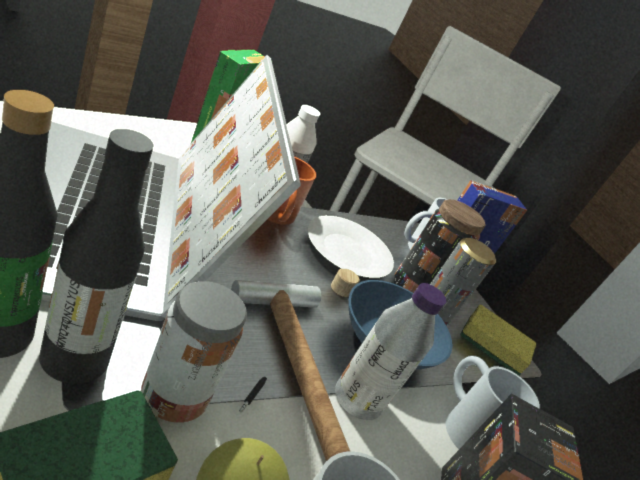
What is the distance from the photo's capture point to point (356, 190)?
255.1 cm

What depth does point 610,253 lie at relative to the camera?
10.474ft

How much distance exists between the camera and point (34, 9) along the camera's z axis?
2665 millimetres

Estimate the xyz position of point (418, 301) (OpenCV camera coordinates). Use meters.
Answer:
(0.093, 0.058, 0.513)

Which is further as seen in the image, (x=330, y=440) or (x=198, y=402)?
(x=330, y=440)

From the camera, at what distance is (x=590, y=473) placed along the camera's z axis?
1.646 meters

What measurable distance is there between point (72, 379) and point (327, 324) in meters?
0.307

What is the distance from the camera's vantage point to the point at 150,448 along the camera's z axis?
42.4cm

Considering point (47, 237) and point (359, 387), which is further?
point (359, 387)

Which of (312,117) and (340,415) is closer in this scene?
(340,415)

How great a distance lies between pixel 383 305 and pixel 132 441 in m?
0.394

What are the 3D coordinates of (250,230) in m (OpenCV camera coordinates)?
(-0.066, -0.009, 0.513)

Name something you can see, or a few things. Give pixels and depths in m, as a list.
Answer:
- jar (193,350): 0.427 m
- sponge (499,340): 0.757 m

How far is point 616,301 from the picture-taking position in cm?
206.9

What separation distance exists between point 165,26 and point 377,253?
2.935 metres

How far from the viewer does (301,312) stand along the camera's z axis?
2.215 feet

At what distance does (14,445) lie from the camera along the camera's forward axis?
1.261 feet

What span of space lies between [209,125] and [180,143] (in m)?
0.126
